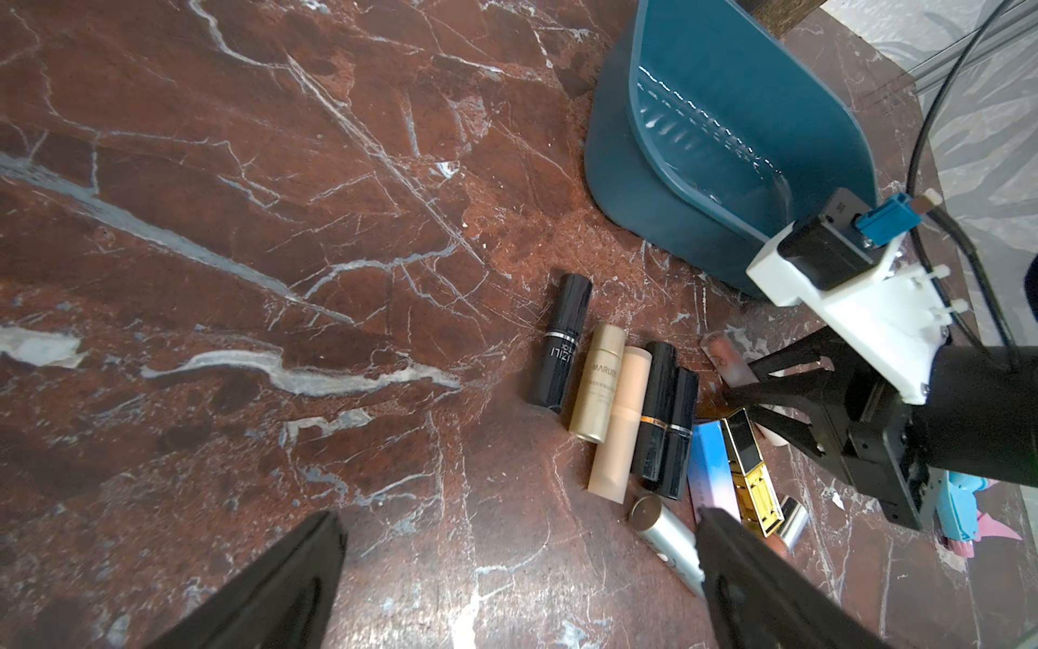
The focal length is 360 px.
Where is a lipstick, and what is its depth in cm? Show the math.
Pixel: (574, 289)
Opposite edges: (544, 407), (578, 275)
Span in pixels = √((578 − 544)² + (407 − 275)²) = 136 px
Actual span ≈ 7.5 cm
Distance = focal length × actual span / span in pixels = 360 × 7.5 / 136 = 19.9 cm
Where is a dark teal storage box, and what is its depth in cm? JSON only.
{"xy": [726, 143], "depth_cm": 32.8}
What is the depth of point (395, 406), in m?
0.176
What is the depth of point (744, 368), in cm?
26.1
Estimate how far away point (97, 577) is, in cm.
12.6
